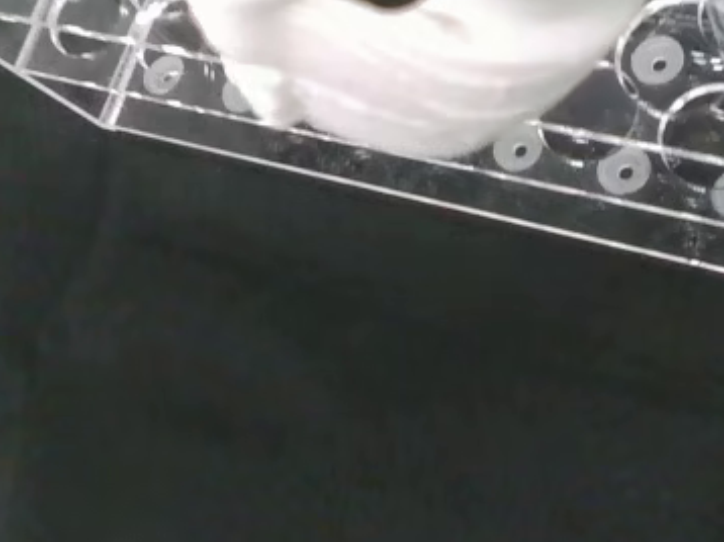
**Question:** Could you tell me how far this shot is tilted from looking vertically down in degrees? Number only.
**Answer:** 29

